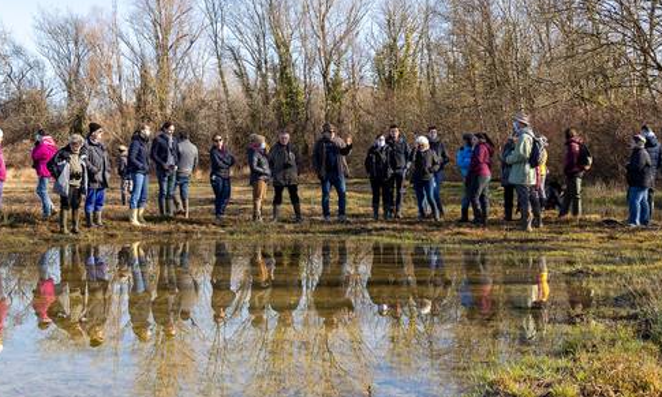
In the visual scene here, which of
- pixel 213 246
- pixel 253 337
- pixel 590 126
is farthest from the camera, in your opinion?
pixel 590 126

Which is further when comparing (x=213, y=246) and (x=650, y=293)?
(x=213, y=246)

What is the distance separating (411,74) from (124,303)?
3075 centimetres

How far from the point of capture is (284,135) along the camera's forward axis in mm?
14033

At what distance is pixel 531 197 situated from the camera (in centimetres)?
1369

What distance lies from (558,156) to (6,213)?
50.3 ft

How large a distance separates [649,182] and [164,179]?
8658 mm

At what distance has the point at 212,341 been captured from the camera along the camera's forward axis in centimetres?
609

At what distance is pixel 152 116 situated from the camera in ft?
117

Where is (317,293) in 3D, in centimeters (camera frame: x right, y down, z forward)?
(-15, 102, 810)

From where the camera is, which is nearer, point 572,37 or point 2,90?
point 572,37

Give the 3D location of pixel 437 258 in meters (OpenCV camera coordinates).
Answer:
(1.49, 0.84, 10.71)

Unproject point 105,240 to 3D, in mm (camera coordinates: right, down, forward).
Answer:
(-3675, 692, 12017)

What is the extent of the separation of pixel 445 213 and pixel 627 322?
31.1ft

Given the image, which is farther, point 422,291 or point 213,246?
point 213,246

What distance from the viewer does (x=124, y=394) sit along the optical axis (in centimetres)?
481

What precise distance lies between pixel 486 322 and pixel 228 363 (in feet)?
8.24

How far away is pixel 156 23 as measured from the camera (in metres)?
36.0

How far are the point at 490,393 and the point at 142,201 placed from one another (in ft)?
32.8

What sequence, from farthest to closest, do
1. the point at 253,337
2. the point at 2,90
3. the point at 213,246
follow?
the point at 2,90 → the point at 213,246 → the point at 253,337

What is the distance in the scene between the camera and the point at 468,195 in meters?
14.4

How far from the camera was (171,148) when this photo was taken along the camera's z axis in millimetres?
13746

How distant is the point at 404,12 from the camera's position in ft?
122
